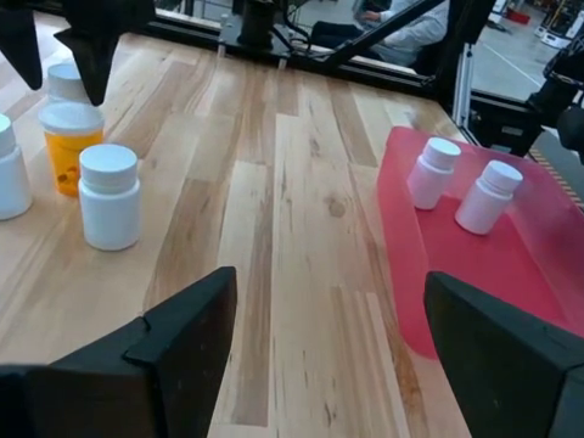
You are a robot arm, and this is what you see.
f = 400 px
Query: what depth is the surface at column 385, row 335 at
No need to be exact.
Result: Around 29 centimeters.
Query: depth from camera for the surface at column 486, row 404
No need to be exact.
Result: Close to 8 centimeters.
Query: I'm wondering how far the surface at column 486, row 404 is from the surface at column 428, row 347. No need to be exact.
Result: They're about 21 centimeters apart.
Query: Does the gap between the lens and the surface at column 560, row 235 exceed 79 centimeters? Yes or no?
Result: no
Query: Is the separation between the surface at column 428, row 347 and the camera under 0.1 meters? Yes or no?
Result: no
